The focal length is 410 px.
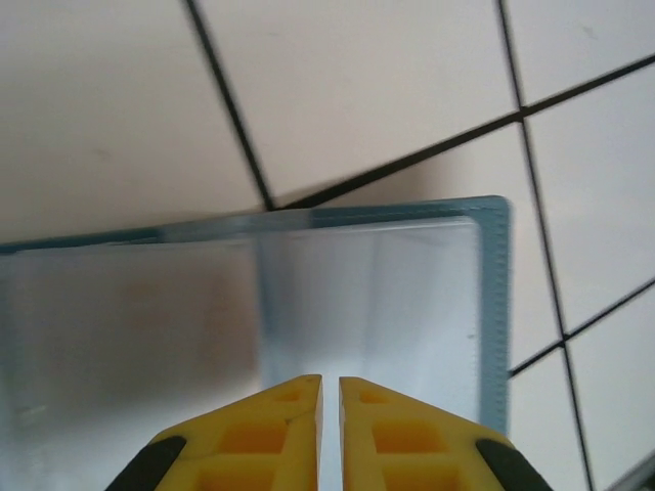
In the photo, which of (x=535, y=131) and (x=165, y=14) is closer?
(x=165, y=14)

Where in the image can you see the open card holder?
(389, 297)

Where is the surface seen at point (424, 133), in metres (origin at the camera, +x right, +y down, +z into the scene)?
(0.033, -0.038, 0.135)

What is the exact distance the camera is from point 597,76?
15.8cm

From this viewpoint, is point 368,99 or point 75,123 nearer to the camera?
point 75,123

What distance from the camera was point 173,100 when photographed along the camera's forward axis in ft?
0.349

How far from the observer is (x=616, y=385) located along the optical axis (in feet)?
0.644

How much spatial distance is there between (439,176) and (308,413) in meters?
0.097

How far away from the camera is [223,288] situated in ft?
0.366

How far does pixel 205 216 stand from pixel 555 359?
0.160 metres

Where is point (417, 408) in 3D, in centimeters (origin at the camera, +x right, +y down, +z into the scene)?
(1.7, 2.9, 7.3)

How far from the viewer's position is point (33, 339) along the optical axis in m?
0.100

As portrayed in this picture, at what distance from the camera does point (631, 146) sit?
0.562ft

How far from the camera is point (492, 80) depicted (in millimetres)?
141

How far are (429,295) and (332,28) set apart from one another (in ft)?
0.268

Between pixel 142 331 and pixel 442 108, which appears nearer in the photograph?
pixel 142 331

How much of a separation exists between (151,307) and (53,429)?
0.040m

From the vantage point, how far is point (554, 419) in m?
0.184
